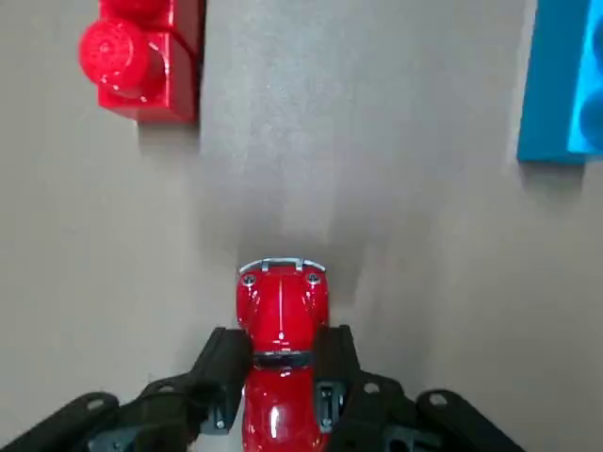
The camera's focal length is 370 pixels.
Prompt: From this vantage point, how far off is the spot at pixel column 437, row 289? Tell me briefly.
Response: Maybe 19.7cm.

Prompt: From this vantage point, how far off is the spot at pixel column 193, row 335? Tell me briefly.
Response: 19.8cm.

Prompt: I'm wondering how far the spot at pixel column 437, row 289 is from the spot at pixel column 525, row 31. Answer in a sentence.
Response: I'd say 14.1cm.

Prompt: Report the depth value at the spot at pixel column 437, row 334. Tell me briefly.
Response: Approximately 20.0cm.

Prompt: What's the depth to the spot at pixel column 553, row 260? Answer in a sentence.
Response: The depth is 19.7cm.

